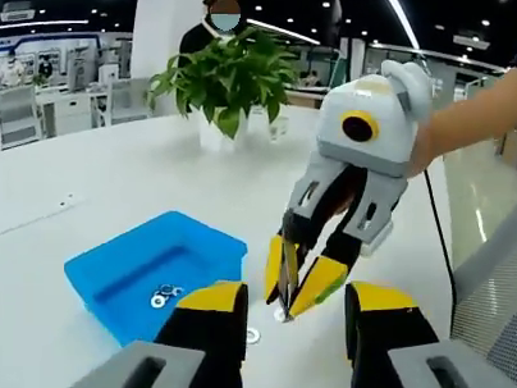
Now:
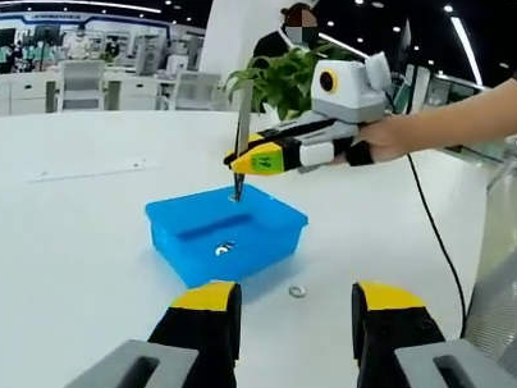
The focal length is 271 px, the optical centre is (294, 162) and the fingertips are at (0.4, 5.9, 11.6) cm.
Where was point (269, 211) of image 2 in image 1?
[205, 242]
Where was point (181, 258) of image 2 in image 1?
[111, 318]
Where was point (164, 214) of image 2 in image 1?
[85, 270]
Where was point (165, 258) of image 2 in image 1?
[98, 318]
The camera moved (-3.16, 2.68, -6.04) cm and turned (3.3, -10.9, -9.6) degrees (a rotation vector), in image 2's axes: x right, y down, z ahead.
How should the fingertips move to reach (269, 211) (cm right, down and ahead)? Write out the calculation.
Same point in image 1: (205, 242)
Lens distortion: small
With the camera's turn undone = (205, 242) rotated by (-3.3, 10.9, 9.6) degrees = (245, 244)
Disparity in y = 244 - 211 = 33 px
Pixels from centre = 244 - 162 = 82 px
Depth = (focal length * move down - pixels from centre * move ahead) / disparity = (271 * 2.68 - 82 * (-6.04)) / 33 = (726.28 - (-495.28)) / 33 = 1221.56 / 33 = 37.0 cm
Right of the camera ≈ -3.5 cm
Down from the camera ≈ 6.9 cm
From the fingertips = (right, down, depth) - fingertips = (-3.5, 6.9, 37.0) - (0.4, 5.9, 11.6) = (-3.9, 1.0, 25.4) cm
Would closing now pinch that exact spot? no
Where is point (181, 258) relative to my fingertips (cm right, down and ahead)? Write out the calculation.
Same point in image 1: (111, 318)
Lens distortion: too large to triangulate
Estimated depth ≈ 22.7 cm
Right of the camera ≈ -10.7 cm
Down from the camera ≈ 9.0 cm
From the fingertips = (right, down, depth) - fingertips = (-10.7, 9.0, 22.7) - (0.4, 5.9, 11.6) = (-11.1, 3.1, 11.1) cm
Would closing now pinch that exact spot? no
